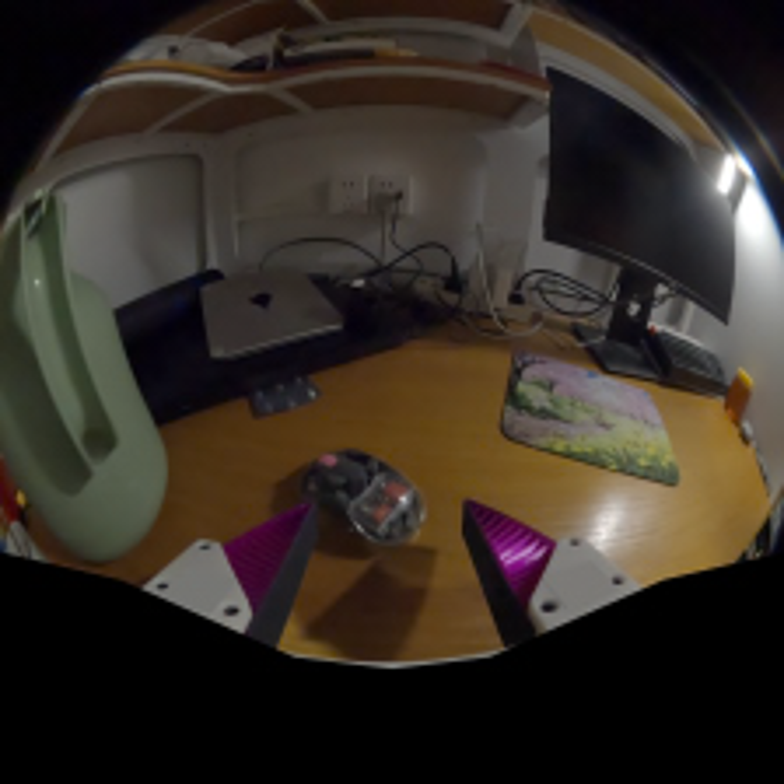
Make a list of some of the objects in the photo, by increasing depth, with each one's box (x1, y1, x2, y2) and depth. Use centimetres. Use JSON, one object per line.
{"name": "black computer mouse", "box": [304, 448, 424, 546], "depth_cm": 20.9}
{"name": "colorful mouse pad", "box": [500, 354, 679, 486], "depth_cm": 33.7}
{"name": "silver laptop", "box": [200, 270, 343, 360], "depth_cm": 38.5}
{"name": "white wall socket", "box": [368, 175, 413, 214], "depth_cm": 51.6}
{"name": "white wall socket", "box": [329, 175, 368, 214], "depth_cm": 52.8}
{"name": "black cable", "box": [364, 242, 462, 290], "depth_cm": 55.7}
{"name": "black cable", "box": [514, 270, 676, 318], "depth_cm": 59.3}

